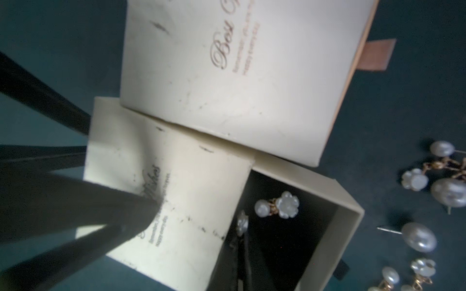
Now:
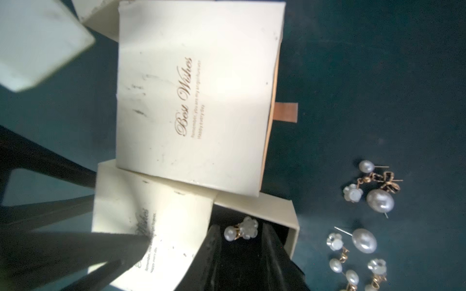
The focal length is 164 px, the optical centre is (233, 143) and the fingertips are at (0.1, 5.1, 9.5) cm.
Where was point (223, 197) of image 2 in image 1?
[263, 162]
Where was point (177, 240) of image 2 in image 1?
[195, 211]
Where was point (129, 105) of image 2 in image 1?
[145, 14]
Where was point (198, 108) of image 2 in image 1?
[249, 28]
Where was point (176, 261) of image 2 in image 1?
[191, 237]
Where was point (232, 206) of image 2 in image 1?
[275, 175]
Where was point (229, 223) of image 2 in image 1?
[260, 197]
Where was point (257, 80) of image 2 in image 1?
out of view
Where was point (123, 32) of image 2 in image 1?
out of view
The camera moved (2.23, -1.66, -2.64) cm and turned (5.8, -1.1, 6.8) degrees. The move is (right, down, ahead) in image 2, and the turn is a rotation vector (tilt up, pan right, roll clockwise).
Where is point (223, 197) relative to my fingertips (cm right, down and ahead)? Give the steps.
Match in image 1: (263, 162)
Lens distortion: small
Without the rotation = (263, 162) rotated by (-5.8, 1.1, -6.8) degrees = (270, 175)
Parallax in x = 270 − 223 = 47 px
Pixels from centre = 270 − 233 = 37 px
Depth = (focal length × move right − pixels from centre × move ahead) ÷ parallax = (164 × 2.23 − 37 × (-2.64)) ÷ 47 = (365.72 − (-97.68)) ÷ 47 = 463.4 ÷ 47 = 9.9 cm
Right of the camera ≈ -0.6 cm
Down from the camera ≈ 3.0 cm
From the fingertips = (right, down, depth) − fingertips = (-0.6, 3.0, 9.9) − (0.1, 5.1, 9.5) = (-0.7, -2.1, 0.4) cm
Would closing now pinch that exact spot? maybe
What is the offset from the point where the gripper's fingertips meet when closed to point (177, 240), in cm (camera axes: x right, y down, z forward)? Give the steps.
Match in image 1: (195, 211)
Lens distortion: small
Without the rotation = (195, 211) rotated by (-5.8, 1.1, -6.8) degrees = (206, 235)
Parallax in x = 206 − 177 = 29 px
Pixels from centre = 206 − 233 = -27 px
Depth = (focal length × move right − pixels from centre × move ahead) ÷ parallax = (164 × 2.23 − (-27) × (-2.64)) ÷ 29 = (365.72 − 71.28) ÷ 29 = 294.44 ÷ 29 = 10.2 cm
Right of the camera ≈ -3.5 cm
Down from the camera ≈ 5.7 cm
From the fingertips = (right, down, depth) − fingertips = (-3.5, 5.7, 10.2) − (0.1, 5.1, 9.5) = (-3.6, 0.6, 0.7) cm
Would closing now pinch that exact spot? maybe
